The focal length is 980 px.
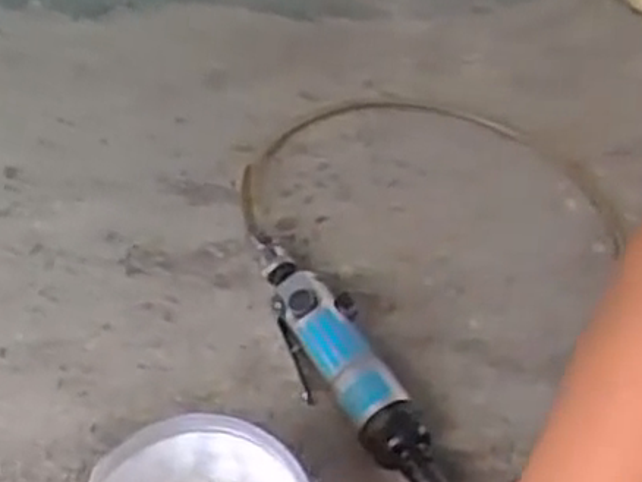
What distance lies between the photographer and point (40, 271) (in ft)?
2.29

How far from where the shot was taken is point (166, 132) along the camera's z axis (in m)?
0.81

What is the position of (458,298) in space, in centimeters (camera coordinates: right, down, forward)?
(9.9, 4.1, 71.5)

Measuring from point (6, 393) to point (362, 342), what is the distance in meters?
0.23

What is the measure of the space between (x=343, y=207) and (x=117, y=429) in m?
0.26

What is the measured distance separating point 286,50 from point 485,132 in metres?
0.20

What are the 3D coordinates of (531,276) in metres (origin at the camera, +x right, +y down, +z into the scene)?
(0.156, 0.026, 0.737)

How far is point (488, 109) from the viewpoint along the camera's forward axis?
2.895ft

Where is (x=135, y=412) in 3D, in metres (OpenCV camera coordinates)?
(-0.119, 0.110, 0.621)

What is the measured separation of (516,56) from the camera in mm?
950

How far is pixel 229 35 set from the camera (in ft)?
3.02

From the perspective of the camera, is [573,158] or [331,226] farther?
[573,158]

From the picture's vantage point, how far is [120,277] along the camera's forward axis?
699 mm

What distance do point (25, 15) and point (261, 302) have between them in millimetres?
434

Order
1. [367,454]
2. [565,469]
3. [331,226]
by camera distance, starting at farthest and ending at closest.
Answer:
[331,226]
[367,454]
[565,469]

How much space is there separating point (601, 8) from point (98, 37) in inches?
20.27

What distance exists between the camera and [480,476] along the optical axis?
61.0 centimetres

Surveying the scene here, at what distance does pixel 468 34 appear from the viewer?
978 mm

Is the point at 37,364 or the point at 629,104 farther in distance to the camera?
the point at 629,104

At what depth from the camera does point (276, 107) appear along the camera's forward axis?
0.86 metres

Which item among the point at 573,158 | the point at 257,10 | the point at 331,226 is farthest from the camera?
the point at 257,10

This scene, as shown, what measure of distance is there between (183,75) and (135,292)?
253 mm
